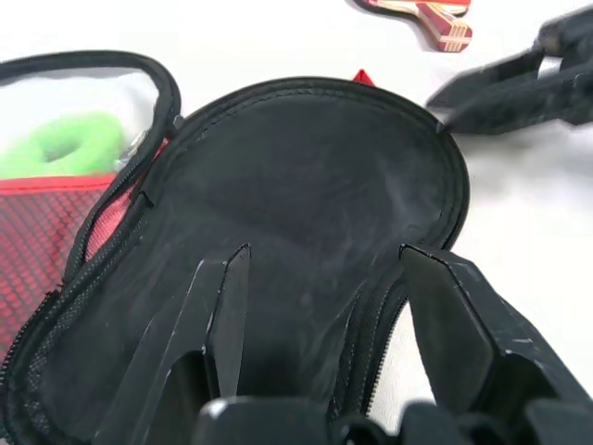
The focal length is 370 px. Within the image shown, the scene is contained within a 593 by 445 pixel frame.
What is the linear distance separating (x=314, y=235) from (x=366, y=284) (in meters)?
0.03

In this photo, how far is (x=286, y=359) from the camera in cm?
13.1

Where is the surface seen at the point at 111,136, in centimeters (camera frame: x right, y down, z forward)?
(-10.5, -4.9, 20.7)

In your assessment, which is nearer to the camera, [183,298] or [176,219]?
[183,298]

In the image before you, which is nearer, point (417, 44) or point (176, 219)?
point (176, 219)

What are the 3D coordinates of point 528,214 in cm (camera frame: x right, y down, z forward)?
(11.9, -0.4, 18.8)

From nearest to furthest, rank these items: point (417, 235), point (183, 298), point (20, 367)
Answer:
point (183, 298)
point (20, 367)
point (417, 235)

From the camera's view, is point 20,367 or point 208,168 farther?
point 208,168

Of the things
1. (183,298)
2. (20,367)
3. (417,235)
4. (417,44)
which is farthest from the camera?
(417,44)

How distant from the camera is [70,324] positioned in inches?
5.39

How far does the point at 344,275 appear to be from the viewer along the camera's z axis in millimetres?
157

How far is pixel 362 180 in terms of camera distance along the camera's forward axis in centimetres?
19.3

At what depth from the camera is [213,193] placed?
18.5cm

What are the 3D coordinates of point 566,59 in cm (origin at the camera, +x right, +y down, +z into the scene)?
(13.0, -7.9, 17.6)

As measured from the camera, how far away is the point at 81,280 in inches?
5.77

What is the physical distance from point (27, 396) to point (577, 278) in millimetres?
226

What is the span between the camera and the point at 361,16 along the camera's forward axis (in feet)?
1.11

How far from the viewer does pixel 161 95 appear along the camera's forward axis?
221 millimetres

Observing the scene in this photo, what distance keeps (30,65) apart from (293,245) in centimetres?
23.0

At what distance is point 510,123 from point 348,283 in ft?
0.36

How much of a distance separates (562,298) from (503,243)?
0.03 m

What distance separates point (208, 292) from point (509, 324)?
5.5cm

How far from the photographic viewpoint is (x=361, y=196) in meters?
0.19
